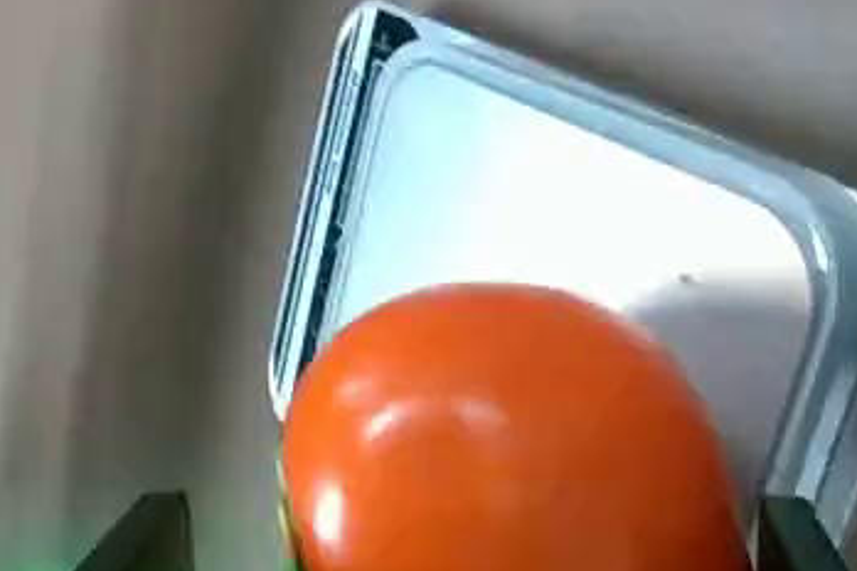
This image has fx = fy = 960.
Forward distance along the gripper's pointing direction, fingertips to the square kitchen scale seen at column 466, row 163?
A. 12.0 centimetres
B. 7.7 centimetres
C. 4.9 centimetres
B
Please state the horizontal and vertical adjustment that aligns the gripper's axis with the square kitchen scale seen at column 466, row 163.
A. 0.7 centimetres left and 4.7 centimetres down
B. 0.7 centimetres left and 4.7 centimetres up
B
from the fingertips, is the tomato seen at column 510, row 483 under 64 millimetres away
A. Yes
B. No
A
